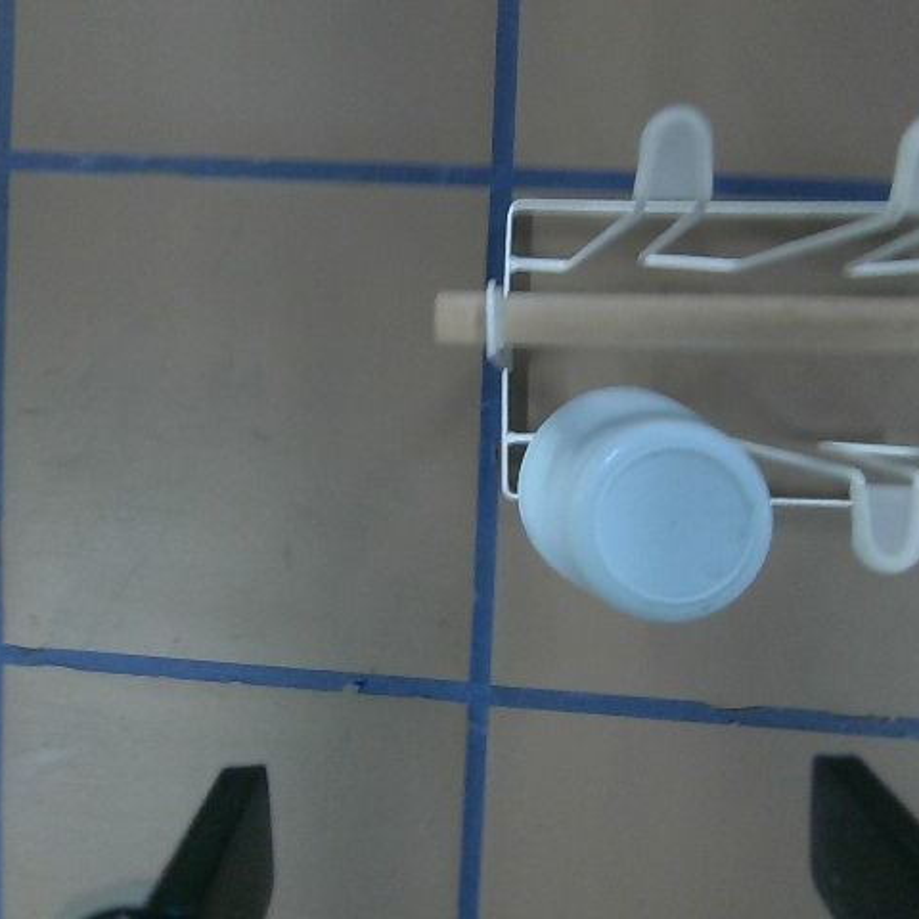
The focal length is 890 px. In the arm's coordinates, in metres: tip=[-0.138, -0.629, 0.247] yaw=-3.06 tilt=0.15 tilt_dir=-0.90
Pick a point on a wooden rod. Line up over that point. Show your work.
Wooden rod: pixel (544, 320)
Spot straight below the gripper: (543, 591)
Error right in the picture ≈ 0.003 m
Error up in the picture ≈ 0.093 m
Picture right, in the arm's axes = (cos(yaw), sin(yaw)) = (cos(-3.06), sin(-3.06)) = (-0.997, -0.082)
Picture up, in the arm's axes = (-sin(yaw), cos(yaw)) = (0.082, -0.997)
Move = error right * picture right + error up * picture up = 0.003 * (-0.997, -0.082) + 0.093 * (0.082, -0.997) = (0.005, -0.093) m
Goal = tip + move = (-0.138, -0.629) + (0.005, -0.093) = (-0.133, -0.722) m
Distance to move = sqrt(0.005^2 + (-0.093)^2) = 0.093 m
Lined up before the move (within 0.02 m)? 0.093 >= 0.02, so no
